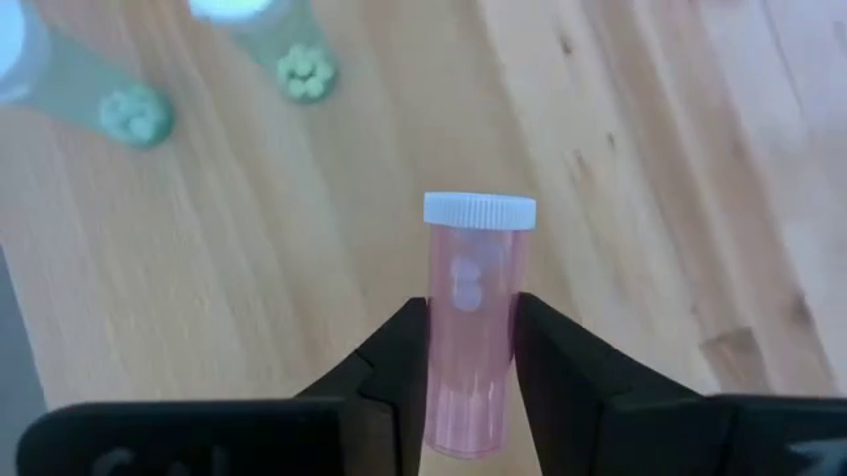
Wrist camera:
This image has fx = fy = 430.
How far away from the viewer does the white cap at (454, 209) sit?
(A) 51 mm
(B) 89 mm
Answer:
(B) 89 mm
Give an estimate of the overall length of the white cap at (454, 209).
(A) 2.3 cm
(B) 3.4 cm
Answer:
(A) 2.3 cm
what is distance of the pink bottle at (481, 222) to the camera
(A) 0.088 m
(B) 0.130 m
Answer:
(A) 0.088 m
